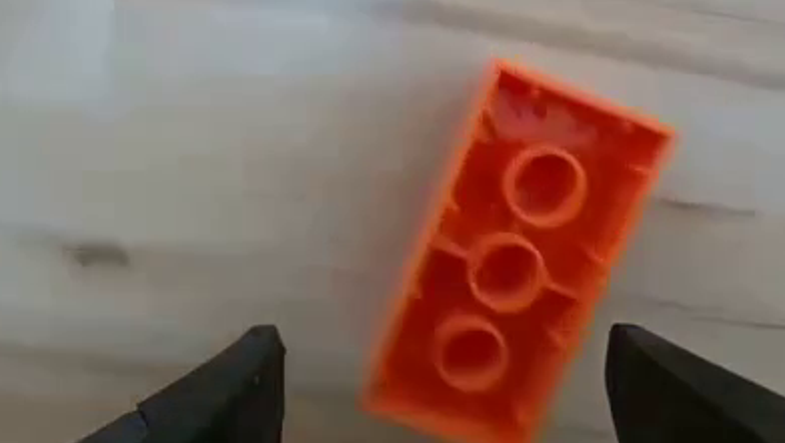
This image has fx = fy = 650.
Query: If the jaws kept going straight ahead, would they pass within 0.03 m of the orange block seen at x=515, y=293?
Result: Yes
